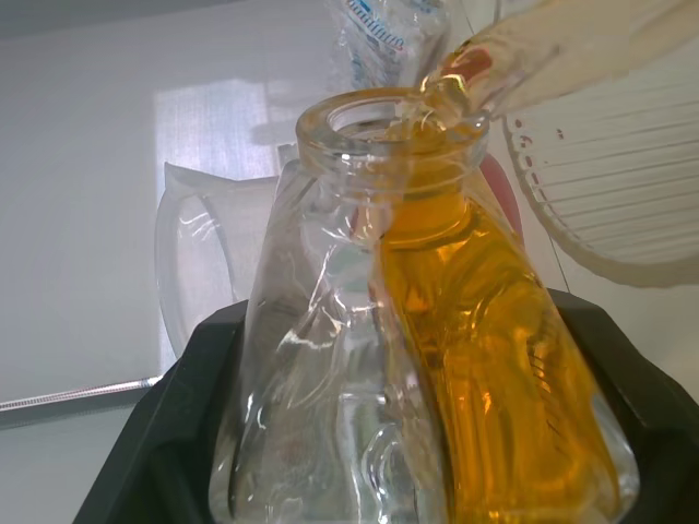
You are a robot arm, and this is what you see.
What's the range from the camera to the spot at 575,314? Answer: It's 0.072 metres away.
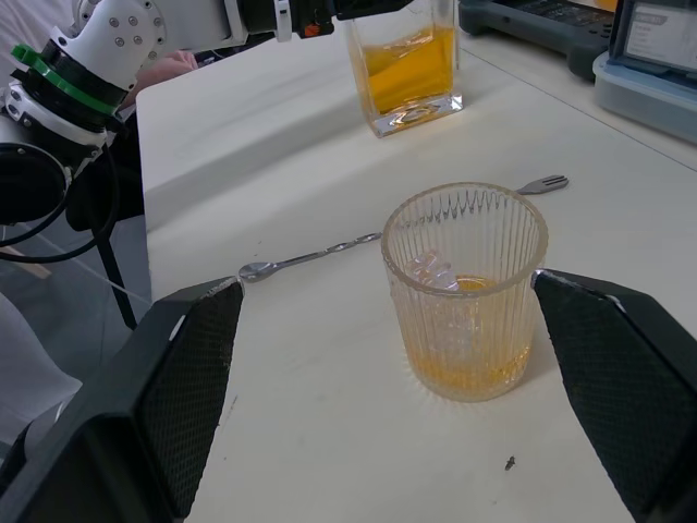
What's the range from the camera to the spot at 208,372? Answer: It's 0.078 metres away.
